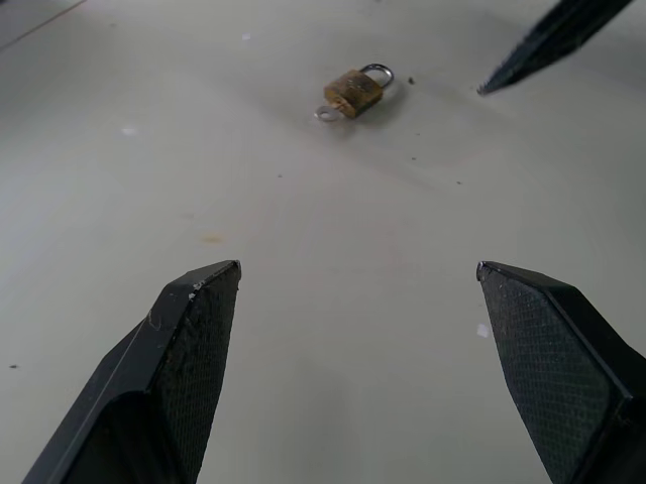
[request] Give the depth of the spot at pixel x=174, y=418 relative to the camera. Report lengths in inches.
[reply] 2.5 in
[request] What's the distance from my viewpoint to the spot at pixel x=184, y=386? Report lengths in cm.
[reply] 6.6 cm
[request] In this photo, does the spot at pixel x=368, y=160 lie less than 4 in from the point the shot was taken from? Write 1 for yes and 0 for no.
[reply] 0
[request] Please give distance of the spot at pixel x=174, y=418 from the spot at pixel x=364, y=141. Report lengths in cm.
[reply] 16.9 cm
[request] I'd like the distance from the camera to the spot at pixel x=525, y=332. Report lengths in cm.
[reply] 7.9 cm
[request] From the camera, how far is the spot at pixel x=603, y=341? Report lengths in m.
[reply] 0.063 m
